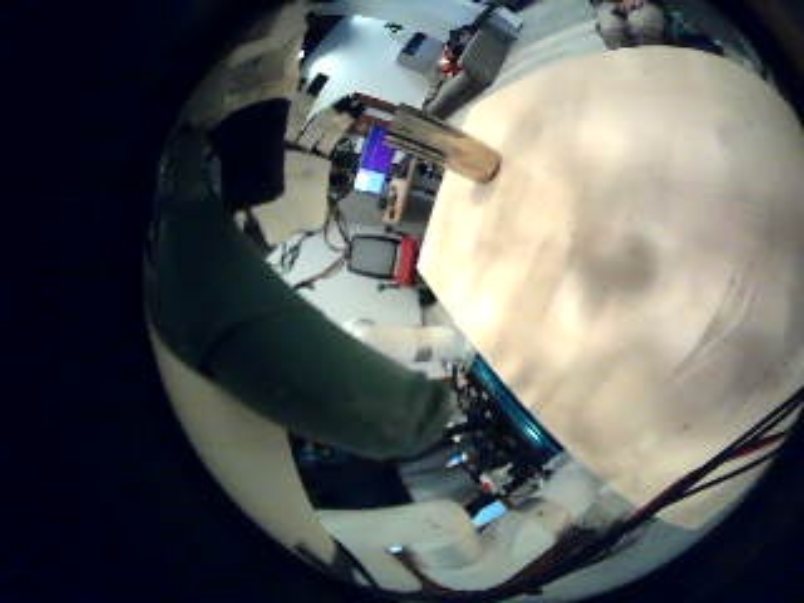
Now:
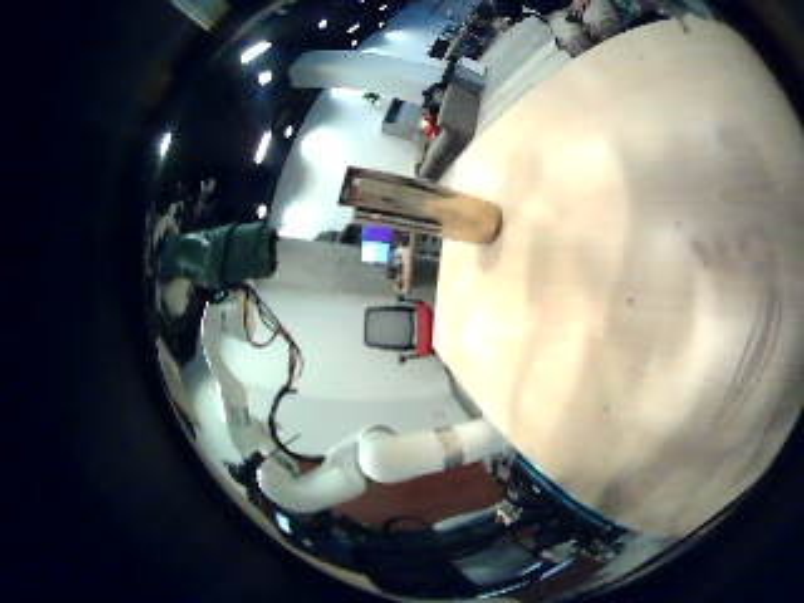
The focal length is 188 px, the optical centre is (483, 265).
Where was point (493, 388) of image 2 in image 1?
[465, 297]
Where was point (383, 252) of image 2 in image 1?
[377, 182]
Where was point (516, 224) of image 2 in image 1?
[511, 172]
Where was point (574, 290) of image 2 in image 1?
[539, 223]
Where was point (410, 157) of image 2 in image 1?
[422, 90]
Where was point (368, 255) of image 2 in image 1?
[361, 183]
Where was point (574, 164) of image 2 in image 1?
[564, 135]
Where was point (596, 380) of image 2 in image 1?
[541, 288]
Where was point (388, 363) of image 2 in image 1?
[367, 288]
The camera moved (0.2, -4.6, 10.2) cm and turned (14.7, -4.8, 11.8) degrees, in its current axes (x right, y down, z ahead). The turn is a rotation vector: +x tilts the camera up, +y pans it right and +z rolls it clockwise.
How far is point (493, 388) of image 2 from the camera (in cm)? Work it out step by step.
Same point in image 1: (465, 297)
Lens distortion: too large to triangulate
Depth ≈ 34.5 cm
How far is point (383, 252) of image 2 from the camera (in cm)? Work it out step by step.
Same point in image 1: (377, 182)
Lens distortion: too large to triangulate
Depth ≈ 197.8 cm
